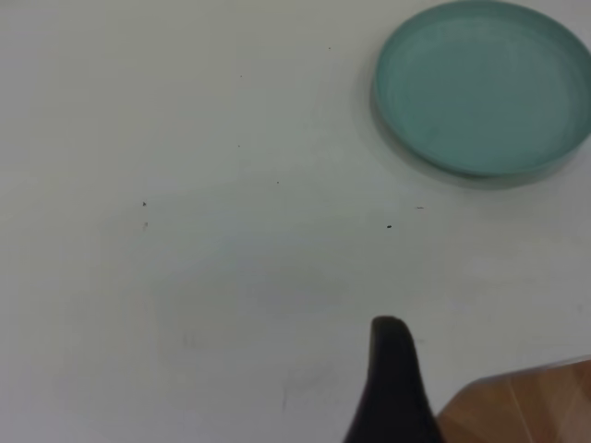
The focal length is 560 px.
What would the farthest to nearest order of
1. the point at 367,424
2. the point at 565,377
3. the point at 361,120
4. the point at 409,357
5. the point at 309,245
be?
the point at 361,120, the point at 309,245, the point at 565,377, the point at 409,357, the point at 367,424

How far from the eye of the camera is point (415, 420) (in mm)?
88

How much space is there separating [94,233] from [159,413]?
16.8 centimetres

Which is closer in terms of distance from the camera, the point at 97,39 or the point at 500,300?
the point at 500,300

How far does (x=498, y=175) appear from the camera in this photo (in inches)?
19.19

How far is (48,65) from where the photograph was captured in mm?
584

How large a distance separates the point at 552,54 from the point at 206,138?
1.119 ft

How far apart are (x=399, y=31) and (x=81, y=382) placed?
42.7 cm

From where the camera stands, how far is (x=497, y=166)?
0.496 meters

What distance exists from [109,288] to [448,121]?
1.091 ft

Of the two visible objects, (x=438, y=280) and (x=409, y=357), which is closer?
(x=409, y=357)

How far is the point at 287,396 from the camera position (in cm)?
42.1

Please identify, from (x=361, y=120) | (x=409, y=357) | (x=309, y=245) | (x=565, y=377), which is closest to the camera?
(x=409, y=357)

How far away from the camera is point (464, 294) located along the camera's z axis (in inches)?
17.62

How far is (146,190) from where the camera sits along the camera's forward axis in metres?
0.509

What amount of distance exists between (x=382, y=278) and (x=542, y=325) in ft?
0.407

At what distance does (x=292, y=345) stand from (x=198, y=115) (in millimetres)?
244

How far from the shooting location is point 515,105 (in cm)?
52.4

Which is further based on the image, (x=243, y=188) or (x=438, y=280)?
(x=243, y=188)

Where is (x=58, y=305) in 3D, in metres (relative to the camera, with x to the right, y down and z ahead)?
(-0.198, 0.063, 0.464)

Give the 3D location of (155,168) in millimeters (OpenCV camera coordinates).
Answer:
(-134, -55, 520)

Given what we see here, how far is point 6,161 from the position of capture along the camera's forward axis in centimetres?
53.2

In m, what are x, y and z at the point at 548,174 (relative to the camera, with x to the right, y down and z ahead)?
(0.212, -0.046, 0.490)
